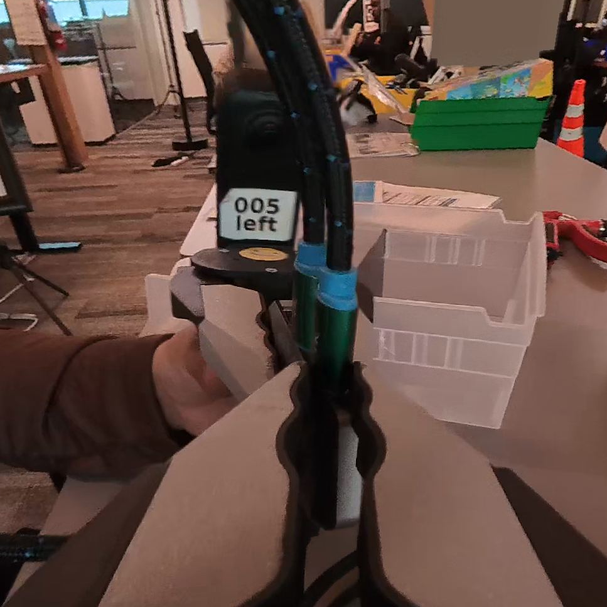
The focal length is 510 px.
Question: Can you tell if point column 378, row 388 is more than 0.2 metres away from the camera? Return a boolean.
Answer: False

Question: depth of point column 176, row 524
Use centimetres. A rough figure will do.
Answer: 8 centimetres

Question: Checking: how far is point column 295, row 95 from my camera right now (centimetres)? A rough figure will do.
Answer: 11 centimetres

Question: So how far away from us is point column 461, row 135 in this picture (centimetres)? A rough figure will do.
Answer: 123 centimetres

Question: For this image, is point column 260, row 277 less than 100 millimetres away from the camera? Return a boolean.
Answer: False

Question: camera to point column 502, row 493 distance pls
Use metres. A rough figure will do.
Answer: 0.08 metres

